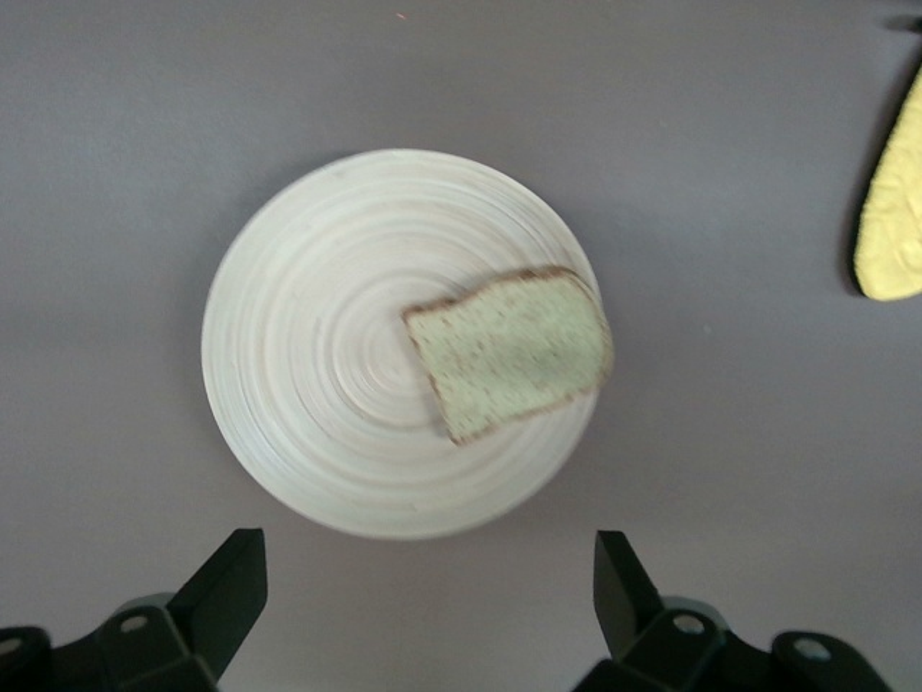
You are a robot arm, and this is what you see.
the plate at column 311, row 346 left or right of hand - Left.
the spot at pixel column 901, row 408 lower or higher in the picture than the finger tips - Higher.
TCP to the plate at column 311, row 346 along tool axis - 0.27 m.
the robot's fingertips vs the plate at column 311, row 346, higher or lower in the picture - Lower.
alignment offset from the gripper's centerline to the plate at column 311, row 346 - 0.11 m left / 0.04 m up.
